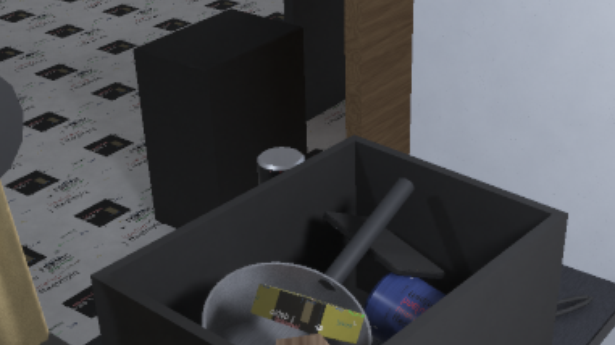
the phone near (x=388, y=249) to the surface at (x=354, y=197) dist (mm) ... 162
the box near (x=307, y=313)–the surface at (x=294, y=33) distance (mm) ... 1908
distance from camera to the box near (x=307, y=313) (mm) ... 940
